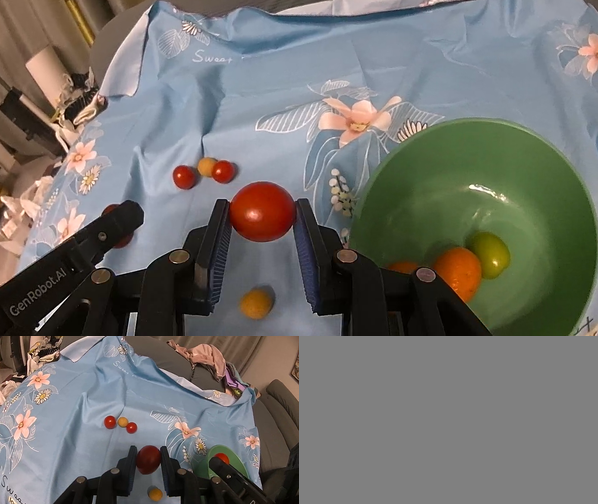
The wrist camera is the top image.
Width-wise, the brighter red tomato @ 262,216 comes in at 1.1 inches.
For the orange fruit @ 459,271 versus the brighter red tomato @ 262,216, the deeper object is the orange fruit.
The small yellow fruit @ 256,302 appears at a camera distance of 7.3 inches.
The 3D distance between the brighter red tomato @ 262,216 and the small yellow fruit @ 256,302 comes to 5.2 inches.
